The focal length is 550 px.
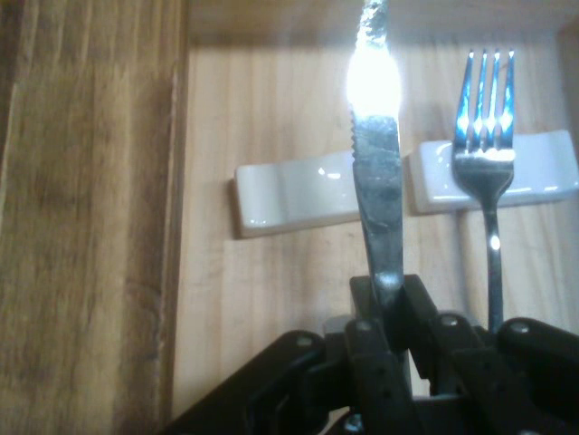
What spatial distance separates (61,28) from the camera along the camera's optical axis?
0.567ft

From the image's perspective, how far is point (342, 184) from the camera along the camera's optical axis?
0.842ft

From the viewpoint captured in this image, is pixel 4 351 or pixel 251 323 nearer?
pixel 4 351

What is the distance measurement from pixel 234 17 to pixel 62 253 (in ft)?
0.568

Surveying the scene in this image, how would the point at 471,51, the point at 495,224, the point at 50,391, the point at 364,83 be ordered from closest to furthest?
the point at 50,391 → the point at 364,83 → the point at 495,224 → the point at 471,51

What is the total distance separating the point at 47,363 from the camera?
0.144 m

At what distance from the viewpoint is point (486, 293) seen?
25.9 centimetres

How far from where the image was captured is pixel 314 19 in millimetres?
284

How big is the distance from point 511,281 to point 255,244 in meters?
0.123

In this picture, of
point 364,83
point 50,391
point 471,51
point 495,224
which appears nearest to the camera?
point 50,391

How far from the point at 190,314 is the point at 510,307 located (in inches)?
5.89

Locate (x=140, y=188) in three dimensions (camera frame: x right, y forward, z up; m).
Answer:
(-0.043, 0.158, 0.008)

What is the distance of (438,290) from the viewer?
260mm

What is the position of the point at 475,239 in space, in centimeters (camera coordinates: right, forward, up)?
(9.0, 26.6, -1.1)

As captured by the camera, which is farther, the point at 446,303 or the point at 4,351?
the point at 446,303

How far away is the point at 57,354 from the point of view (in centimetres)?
14.5

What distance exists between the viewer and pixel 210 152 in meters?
0.277

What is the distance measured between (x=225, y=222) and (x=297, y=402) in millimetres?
153

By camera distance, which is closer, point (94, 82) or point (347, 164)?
point (94, 82)

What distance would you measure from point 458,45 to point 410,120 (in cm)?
5.2

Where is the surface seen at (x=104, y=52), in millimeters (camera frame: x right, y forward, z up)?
(-57, 171, 51)

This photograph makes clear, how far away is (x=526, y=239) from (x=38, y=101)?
21.9 centimetres

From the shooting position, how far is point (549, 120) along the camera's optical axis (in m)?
0.284
